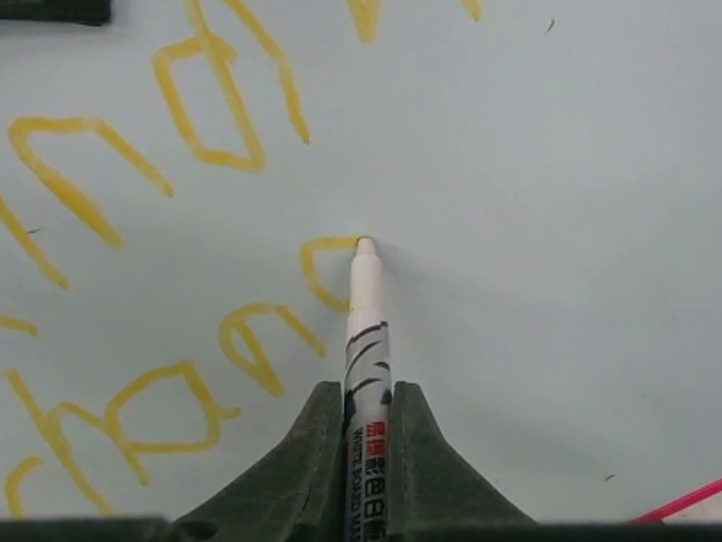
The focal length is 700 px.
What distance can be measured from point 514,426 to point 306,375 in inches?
2.86

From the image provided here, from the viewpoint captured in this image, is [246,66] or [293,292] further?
[293,292]

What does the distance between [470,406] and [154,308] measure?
0.329 ft

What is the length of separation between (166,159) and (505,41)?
3.33 inches

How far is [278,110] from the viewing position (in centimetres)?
16.6

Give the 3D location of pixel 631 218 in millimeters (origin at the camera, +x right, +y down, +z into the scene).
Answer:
(76, -15, 191)

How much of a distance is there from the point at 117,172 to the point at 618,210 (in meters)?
0.13

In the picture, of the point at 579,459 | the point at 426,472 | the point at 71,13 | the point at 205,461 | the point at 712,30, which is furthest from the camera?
the point at 579,459

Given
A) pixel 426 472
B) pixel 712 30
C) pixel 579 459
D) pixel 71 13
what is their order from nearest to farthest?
1. pixel 426 472
2. pixel 71 13
3. pixel 712 30
4. pixel 579 459

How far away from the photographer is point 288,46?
15.9cm

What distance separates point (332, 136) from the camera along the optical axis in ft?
0.56

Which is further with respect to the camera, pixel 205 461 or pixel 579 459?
pixel 579 459

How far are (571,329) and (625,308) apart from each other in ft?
0.06

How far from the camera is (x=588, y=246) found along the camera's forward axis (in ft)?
0.64

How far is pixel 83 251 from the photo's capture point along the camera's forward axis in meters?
0.18

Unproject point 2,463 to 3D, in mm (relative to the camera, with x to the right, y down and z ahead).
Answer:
(-104, 56, 204)

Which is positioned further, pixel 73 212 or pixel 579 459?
pixel 579 459

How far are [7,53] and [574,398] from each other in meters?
0.18

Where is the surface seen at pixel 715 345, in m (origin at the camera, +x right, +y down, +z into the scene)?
(0.116, 0.024, 0.217)

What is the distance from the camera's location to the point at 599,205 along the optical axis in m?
0.19

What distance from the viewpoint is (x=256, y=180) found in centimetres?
17.3

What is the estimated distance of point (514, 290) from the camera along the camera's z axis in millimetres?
198

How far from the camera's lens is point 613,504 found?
25.0cm
